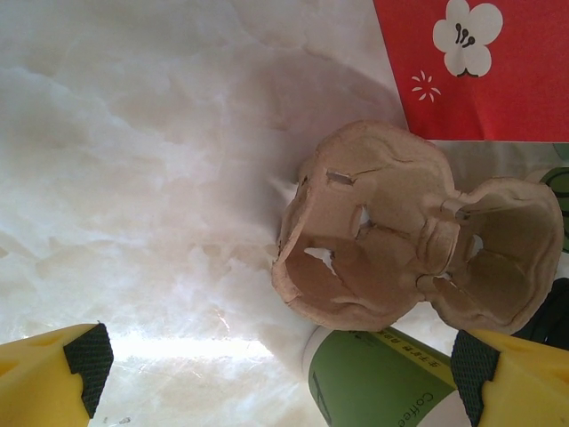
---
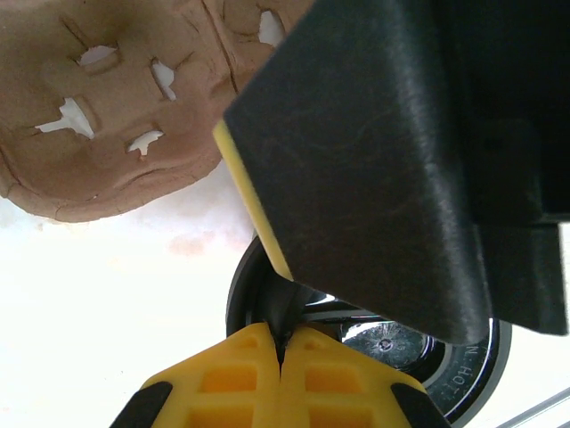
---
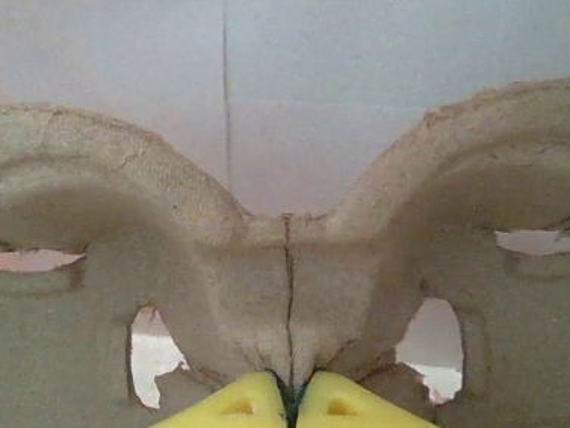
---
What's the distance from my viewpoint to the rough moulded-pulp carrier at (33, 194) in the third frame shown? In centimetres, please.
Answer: 9.0 cm.
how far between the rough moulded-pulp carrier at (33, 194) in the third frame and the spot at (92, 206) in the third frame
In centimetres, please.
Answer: 0.9 cm.
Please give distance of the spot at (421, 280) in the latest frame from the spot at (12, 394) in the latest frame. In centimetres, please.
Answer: 7.8 cm.
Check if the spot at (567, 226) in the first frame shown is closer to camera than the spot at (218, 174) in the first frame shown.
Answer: No.
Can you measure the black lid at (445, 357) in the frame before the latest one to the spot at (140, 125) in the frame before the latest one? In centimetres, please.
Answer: 17.2 cm.
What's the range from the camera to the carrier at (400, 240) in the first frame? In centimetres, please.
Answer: 21.1 cm.
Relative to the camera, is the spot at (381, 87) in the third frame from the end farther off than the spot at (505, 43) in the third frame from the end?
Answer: Yes.
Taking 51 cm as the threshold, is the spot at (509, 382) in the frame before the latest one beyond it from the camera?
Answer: No.
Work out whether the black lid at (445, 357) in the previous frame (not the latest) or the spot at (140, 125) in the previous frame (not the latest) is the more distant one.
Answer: The spot at (140, 125) in the previous frame (not the latest).
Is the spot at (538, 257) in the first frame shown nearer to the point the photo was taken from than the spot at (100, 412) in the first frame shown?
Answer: No.
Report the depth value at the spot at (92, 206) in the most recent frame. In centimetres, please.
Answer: 9.6 cm.
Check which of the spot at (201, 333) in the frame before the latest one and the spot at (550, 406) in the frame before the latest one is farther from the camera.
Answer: The spot at (550, 406) in the frame before the latest one.
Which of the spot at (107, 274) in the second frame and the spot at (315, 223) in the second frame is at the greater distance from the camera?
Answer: The spot at (107, 274) in the second frame.
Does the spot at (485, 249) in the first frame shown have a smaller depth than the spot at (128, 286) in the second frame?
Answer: No.
